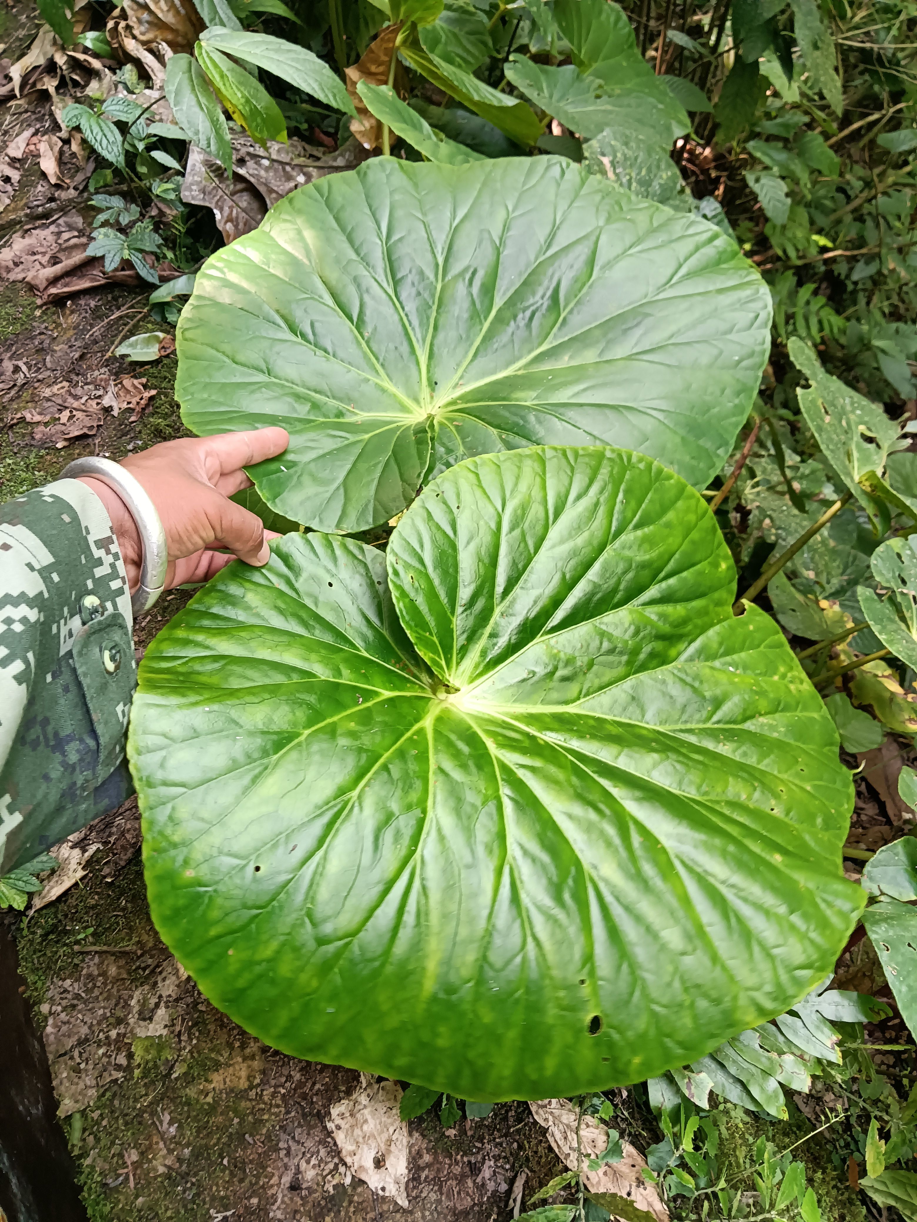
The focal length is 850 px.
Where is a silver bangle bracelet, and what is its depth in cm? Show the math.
Location: (141, 522)
Edge pixels: (102, 458), (162, 592)
Span in the image = √((162 − 102)² + (592 − 458)²) = 147 px
Actual span ≈ 6.2 cm
Depth = focal length × actual span / span in the image = 850 × 6.2 / 147 = 35.9 cm
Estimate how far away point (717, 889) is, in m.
0.33
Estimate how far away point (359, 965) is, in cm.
31.0
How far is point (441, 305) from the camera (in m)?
0.46
